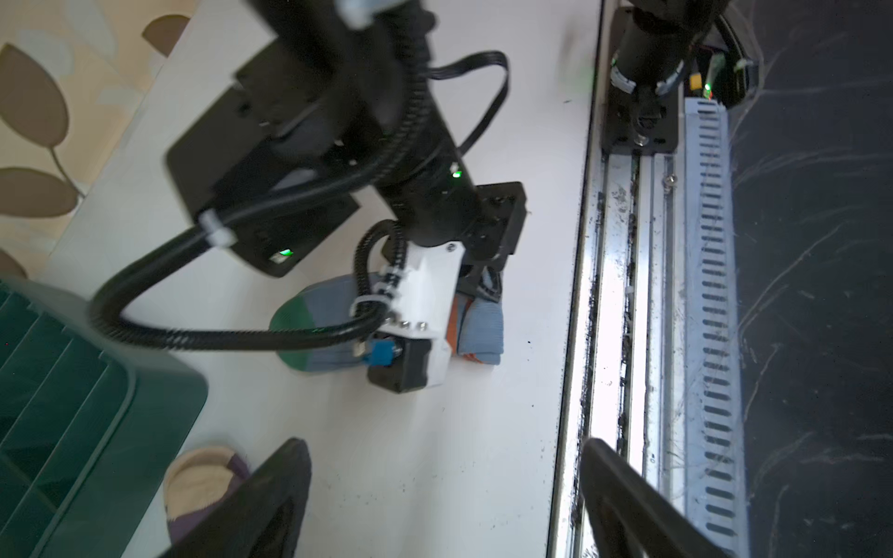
### How long is a straight line from the fingertips to the green divided tray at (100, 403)? [centimeters] Format: JSON
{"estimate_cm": 37.4}

